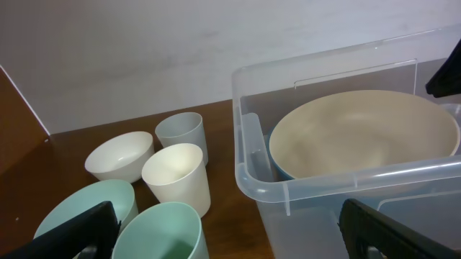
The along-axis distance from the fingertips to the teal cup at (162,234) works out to 9.5 cm.
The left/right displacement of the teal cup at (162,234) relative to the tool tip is 7.0 cm left.
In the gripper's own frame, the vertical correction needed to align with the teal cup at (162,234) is 12.7 cm down.
